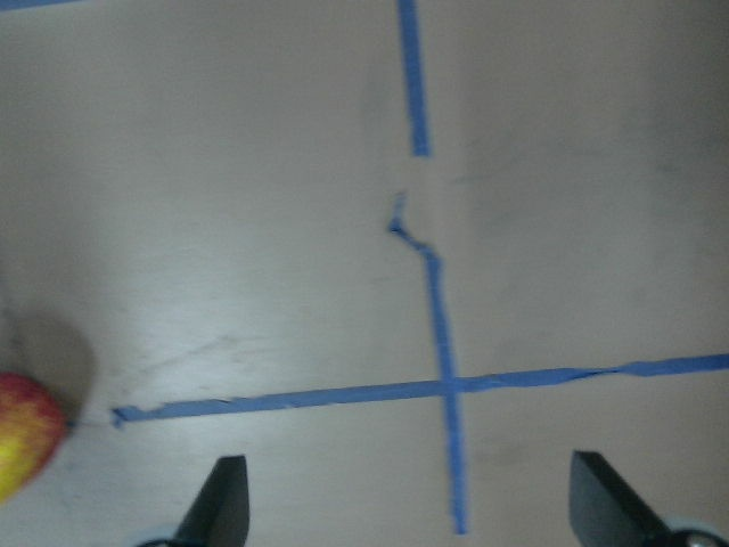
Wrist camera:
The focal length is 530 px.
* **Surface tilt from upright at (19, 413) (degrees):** 6 degrees
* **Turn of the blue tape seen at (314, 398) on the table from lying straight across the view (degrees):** 7 degrees
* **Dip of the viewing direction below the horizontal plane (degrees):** 77 degrees
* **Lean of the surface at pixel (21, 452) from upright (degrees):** 22 degrees
